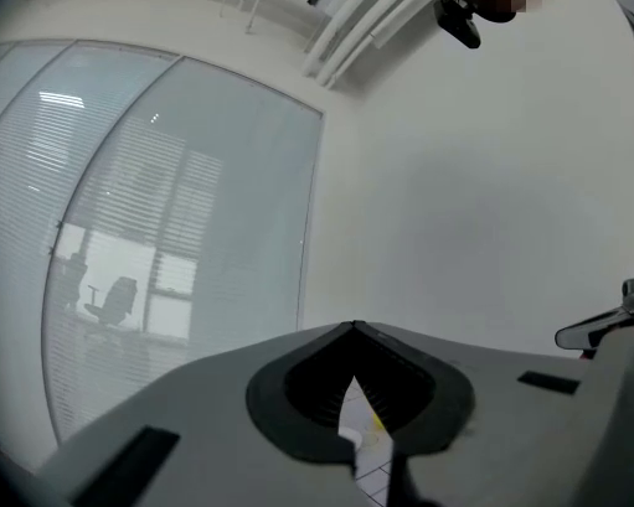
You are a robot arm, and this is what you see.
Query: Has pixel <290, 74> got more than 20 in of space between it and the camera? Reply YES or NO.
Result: YES.
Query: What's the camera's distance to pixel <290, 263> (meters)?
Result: Approx. 0.852 m.
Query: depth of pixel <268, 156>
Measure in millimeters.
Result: Approx. 886 mm.
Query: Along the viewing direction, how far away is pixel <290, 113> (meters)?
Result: Approx. 0.999 m.
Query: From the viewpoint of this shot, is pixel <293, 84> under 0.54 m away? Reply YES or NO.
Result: NO.
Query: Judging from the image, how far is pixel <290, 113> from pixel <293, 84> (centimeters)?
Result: Approx. 32.4 cm.
